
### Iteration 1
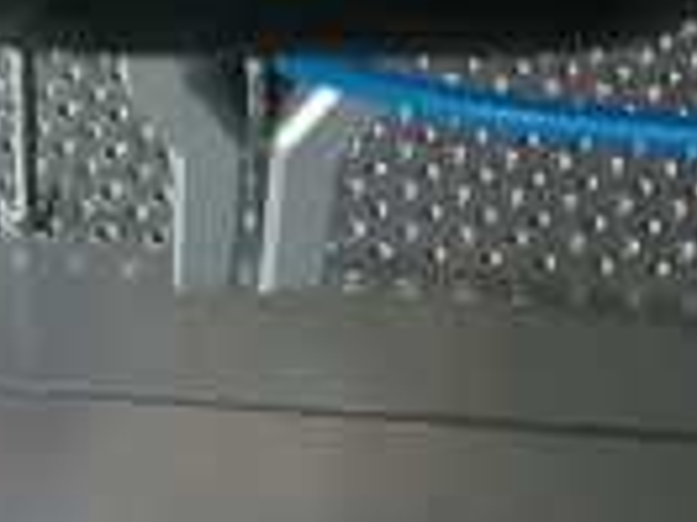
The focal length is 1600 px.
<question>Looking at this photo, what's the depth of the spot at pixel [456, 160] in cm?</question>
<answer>62.7 centimetres</answer>

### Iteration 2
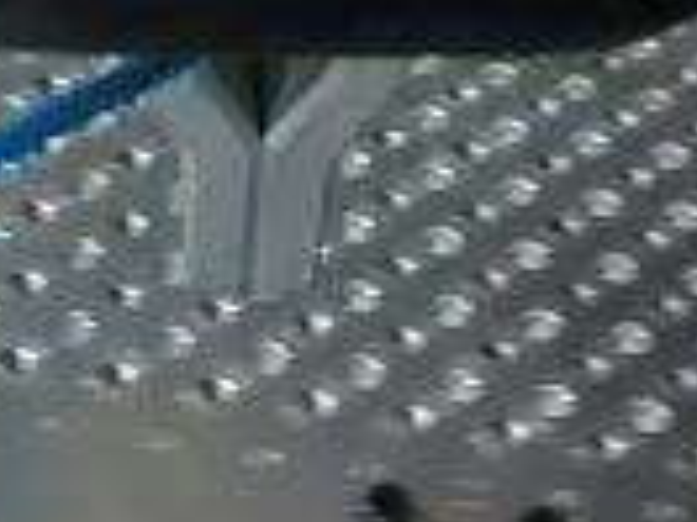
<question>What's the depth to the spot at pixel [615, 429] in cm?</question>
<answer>34.2 centimetres</answer>

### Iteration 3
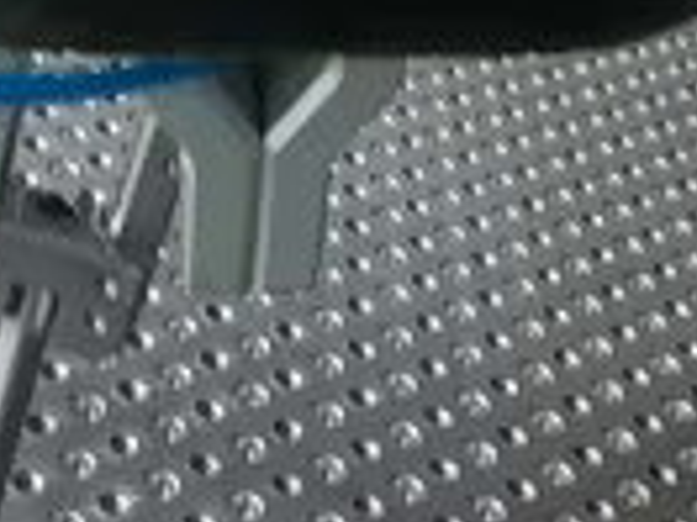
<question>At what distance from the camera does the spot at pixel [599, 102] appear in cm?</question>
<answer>60.6 centimetres</answer>
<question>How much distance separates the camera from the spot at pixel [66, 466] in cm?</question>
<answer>37.0 centimetres</answer>
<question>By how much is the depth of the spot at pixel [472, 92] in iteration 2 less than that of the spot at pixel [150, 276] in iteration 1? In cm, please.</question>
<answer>17.2 centimetres</answer>
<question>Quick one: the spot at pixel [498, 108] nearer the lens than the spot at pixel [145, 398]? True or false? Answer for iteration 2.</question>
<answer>False</answer>
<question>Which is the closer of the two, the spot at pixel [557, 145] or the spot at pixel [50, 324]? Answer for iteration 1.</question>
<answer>The spot at pixel [50, 324]</answer>
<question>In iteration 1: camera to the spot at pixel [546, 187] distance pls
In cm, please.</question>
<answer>62.4 centimetres</answer>
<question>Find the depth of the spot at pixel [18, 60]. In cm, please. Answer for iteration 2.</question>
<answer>36.3 centimetres</answer>
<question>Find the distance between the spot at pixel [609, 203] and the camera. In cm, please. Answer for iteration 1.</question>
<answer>62.3 centimetres</answer>
